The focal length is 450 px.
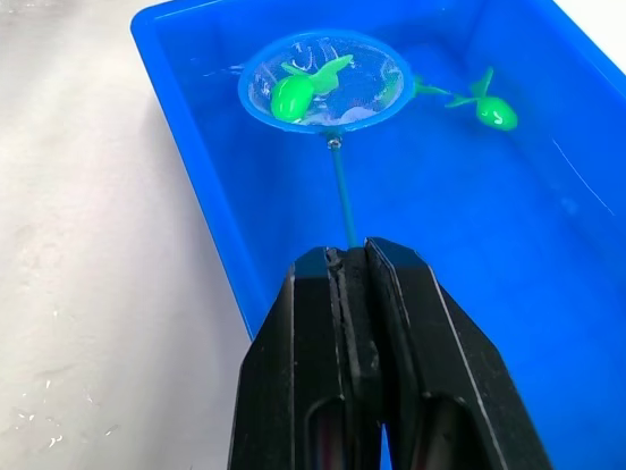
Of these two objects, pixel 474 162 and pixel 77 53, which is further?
pixel 77 53

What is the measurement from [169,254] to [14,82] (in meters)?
0.186

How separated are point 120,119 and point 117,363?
158 millimetres

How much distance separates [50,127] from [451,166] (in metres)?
0.253

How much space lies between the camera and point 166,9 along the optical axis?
0.731 feet

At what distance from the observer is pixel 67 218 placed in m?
0.258

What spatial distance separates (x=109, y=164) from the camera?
27.5 cm

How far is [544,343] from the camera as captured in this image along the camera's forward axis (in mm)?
198

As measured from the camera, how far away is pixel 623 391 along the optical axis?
0.187 m

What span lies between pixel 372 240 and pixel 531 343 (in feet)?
0.493

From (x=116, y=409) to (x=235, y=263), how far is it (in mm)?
110

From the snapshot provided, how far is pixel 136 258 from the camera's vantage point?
0.246 meters

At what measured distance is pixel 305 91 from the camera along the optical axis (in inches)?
7.80

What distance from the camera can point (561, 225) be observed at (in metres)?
0.223

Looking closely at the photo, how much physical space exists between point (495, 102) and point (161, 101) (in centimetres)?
17.6

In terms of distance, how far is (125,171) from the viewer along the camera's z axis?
0.272 meters

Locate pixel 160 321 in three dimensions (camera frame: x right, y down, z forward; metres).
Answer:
(-0.079, 0.045, 0.230)

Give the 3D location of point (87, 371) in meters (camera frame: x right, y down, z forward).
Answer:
(-0.111, 0.067, 0.218)

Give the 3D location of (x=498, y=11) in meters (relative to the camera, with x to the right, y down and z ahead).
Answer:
(0.101, -0.122, 0.240)

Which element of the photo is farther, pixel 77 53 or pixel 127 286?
pixel 77 53
